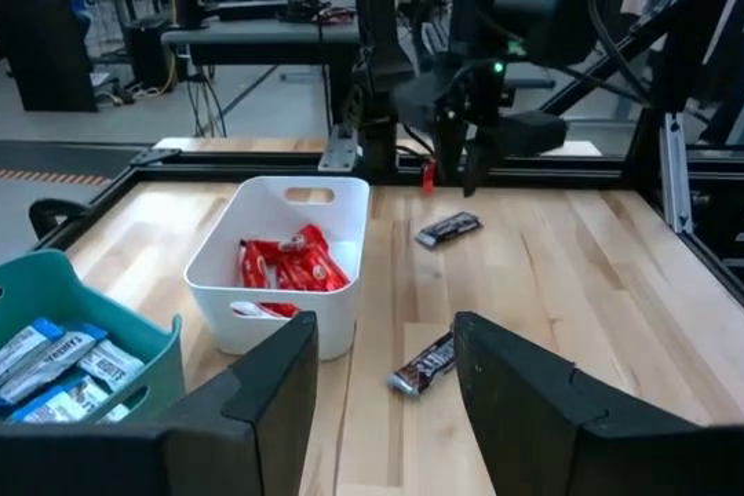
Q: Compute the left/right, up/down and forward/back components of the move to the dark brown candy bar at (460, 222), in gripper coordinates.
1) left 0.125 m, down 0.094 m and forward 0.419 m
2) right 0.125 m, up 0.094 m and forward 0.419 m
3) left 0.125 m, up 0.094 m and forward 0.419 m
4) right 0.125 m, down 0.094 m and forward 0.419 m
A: 4
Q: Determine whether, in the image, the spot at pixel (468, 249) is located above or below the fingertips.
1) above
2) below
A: 1
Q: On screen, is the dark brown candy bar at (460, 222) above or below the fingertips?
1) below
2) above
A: 2
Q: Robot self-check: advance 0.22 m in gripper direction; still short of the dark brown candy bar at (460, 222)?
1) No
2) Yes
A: 2
